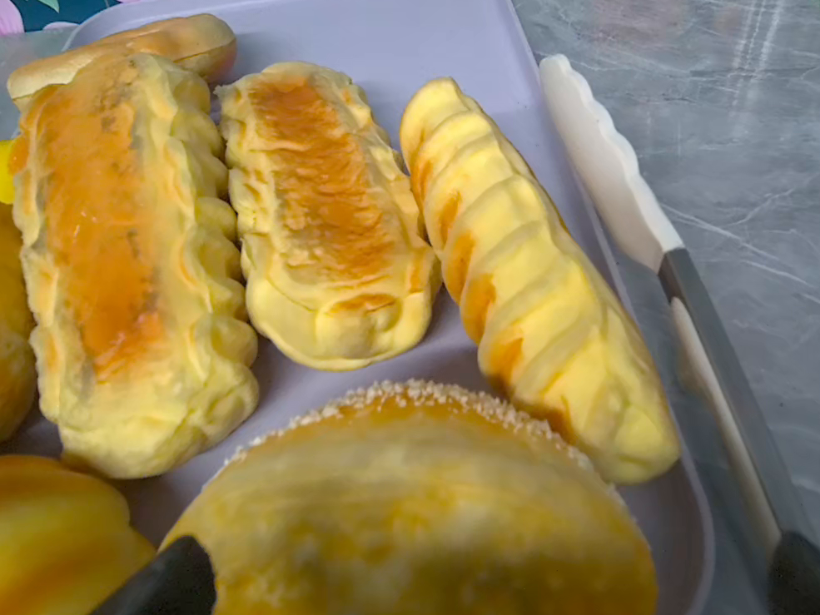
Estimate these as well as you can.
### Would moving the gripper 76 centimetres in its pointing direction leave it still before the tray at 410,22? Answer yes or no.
no

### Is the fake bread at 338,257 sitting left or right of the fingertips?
I'd say left.

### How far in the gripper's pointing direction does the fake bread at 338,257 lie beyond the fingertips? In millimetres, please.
99 millimetres along the approach axis.

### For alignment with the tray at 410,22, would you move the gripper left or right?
Hmm, left.

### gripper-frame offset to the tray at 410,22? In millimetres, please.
Go 42 millimetres left, 45 millimetres up and 312 millimetres forward.

